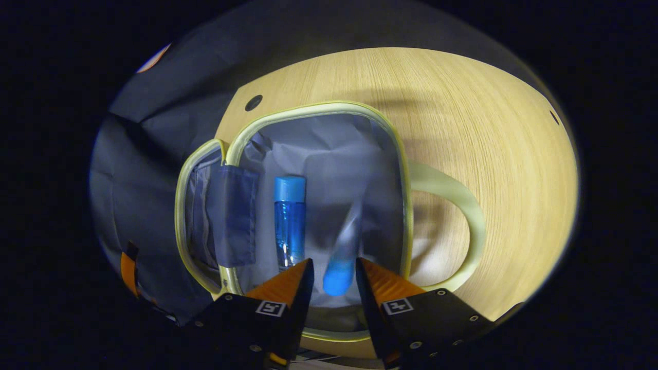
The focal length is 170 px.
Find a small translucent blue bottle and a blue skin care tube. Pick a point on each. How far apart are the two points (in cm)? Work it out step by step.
Small translucent blue bottle: pixel (289, 184), depth ≈ 19.6 cm
Blue skin care tube: pixel (336, 280), depth ≈ 13.8 cm
Difference in the image plane ≈ 12.1 cm
Depth difference = 19.6 − 13.8 = 5.8 cm
Distance = √(difference in the image plane² + depth difference²) = √(12.1² + 5.8²) = 13.4 cm
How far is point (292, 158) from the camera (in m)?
0.23
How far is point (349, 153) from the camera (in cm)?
20.0
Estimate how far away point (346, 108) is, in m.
0.15
